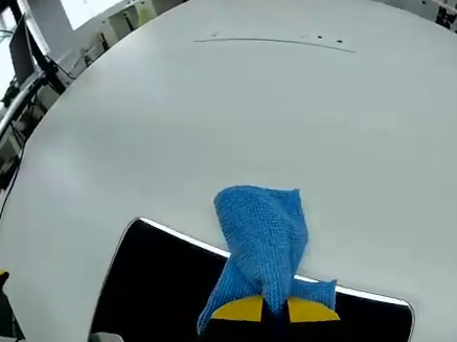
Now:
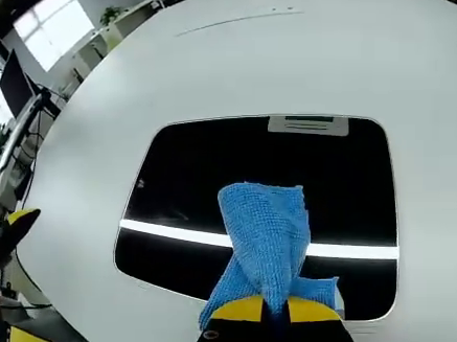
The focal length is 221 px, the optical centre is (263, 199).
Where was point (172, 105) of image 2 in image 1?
[161, 171]
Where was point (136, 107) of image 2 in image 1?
[123, 147]
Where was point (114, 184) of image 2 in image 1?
[85, 260]
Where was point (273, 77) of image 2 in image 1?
[303, 179]
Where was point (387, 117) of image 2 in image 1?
[424, 291]
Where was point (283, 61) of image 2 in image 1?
[325, 146]
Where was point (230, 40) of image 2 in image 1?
[261, 74]
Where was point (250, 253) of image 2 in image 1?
moved
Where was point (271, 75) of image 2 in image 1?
[301, 173]
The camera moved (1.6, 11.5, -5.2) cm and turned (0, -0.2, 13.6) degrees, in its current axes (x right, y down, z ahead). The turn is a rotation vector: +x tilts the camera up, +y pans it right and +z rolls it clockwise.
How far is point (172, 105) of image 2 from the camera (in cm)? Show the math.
In image 1: (161, 171)
Lens distortion: too large to triangulate
Depth ~ 24.2 cm
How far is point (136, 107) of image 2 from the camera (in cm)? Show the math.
In image 1: (123, 147)
Lens distortion: too large to triangulate
Depth ~ 26.5 cm
